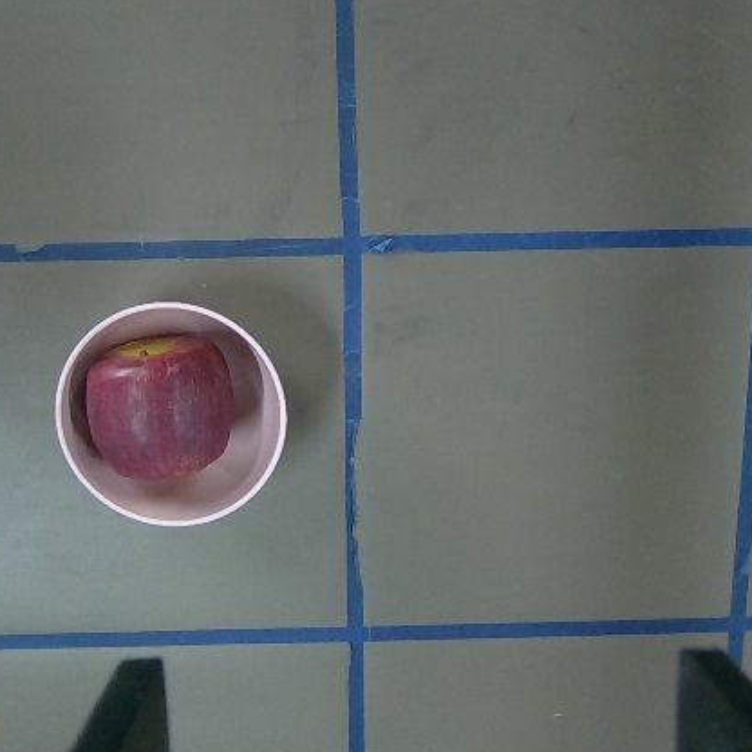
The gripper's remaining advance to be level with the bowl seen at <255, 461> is 303 mm.
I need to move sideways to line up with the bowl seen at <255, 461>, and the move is 69 mm to the left.
